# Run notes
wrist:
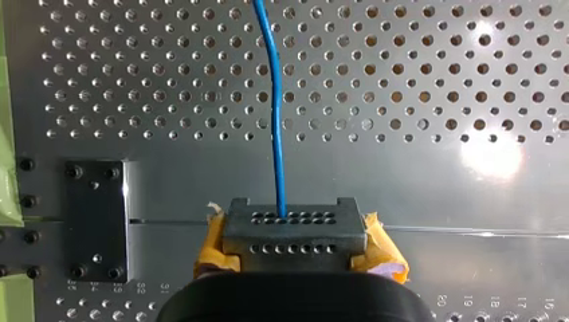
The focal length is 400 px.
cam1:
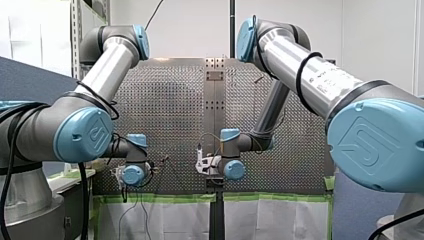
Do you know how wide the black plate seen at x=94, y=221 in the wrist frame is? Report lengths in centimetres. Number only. 5
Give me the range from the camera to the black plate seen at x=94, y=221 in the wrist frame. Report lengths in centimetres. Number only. 32
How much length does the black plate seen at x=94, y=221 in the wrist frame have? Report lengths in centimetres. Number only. 10
